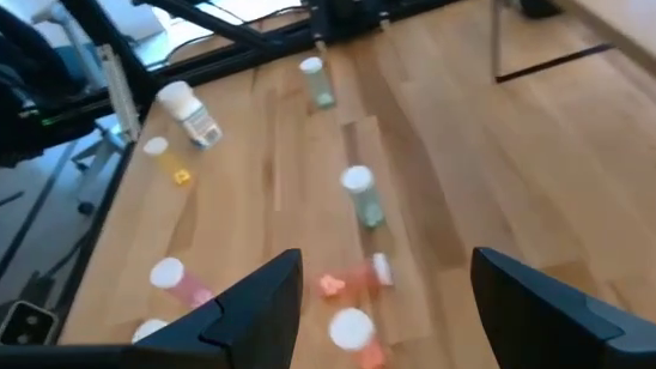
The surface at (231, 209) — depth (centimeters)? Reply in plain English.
Measured from the camera, the surface at (231, 209) is 44.5cm away.
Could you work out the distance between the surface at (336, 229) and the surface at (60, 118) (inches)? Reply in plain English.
Taking depth into account, the surface at (336, 229) and the surface at (60, 118) are 23.7in apart.
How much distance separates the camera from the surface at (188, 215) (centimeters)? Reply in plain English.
The distance from the camera to the surface at (188, 215) is 46.1cm.
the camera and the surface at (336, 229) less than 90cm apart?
yes
